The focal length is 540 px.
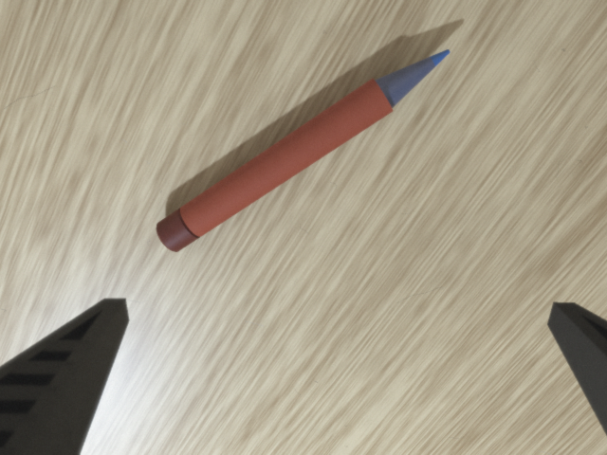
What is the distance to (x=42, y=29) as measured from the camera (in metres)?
0.184

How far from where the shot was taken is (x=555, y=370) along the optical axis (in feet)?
0.864

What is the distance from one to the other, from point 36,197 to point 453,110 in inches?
6.50

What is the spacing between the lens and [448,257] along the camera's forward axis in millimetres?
232

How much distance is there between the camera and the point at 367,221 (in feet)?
0.730

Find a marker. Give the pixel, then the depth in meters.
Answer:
(292, 154), 0.194 meters

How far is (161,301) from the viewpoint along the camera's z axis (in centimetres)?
23.3

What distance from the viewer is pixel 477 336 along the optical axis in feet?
0.826

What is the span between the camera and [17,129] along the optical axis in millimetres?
197

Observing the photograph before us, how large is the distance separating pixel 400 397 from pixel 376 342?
0.121 feet

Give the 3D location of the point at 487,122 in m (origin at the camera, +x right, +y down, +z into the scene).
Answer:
(0.071, -0.040, 0.208)

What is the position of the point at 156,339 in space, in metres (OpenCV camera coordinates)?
(-0.066, 0.051, 0.241)

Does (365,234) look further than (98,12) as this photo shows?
Yes

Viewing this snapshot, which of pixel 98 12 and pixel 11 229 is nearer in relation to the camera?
pixel 98 12

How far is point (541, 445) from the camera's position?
0.285 m

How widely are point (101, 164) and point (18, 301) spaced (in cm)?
7.5

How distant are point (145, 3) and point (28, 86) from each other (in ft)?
0.172

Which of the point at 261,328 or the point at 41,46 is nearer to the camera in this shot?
the point at 41,46
